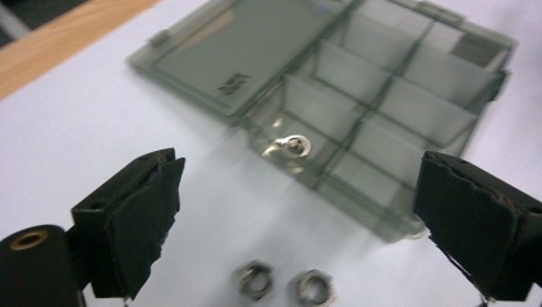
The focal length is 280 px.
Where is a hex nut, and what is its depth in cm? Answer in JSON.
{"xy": [256, 267], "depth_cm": 17.3}
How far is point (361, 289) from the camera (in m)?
0.174
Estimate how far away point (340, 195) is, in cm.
18.5
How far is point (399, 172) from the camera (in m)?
0.200
